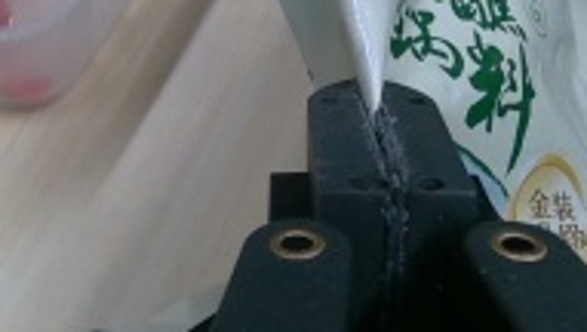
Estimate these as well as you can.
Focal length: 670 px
<question>Of the two, the spot at column 115, row 296 and the spot at column 557, row 281, which one is farther back?</question>
<answer>The spot at column 115, row 296</answer>
<question>Going by depth from the camera, is the spot at column 407, row 158 the nearer one relative to the spot at column 490, row 99?</question>
<answer>Yes</answer>
<question>What depth would a depth sensor at the camera report for the spot at column 158, row 75? A rough figure will do.</question>
<answer>25 centimeters</answer>
